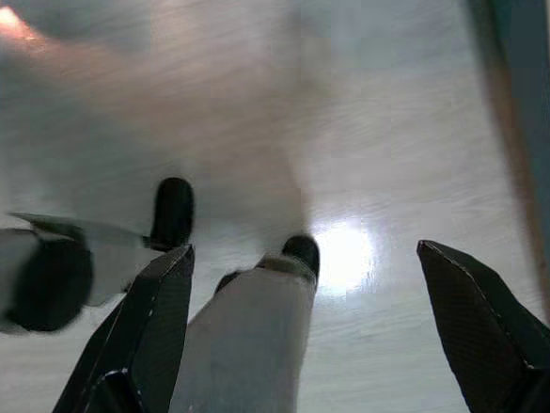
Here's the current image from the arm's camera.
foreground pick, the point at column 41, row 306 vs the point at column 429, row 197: the point at column 41, row 306
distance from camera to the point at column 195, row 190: 66 cm
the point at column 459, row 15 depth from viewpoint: 59 cm
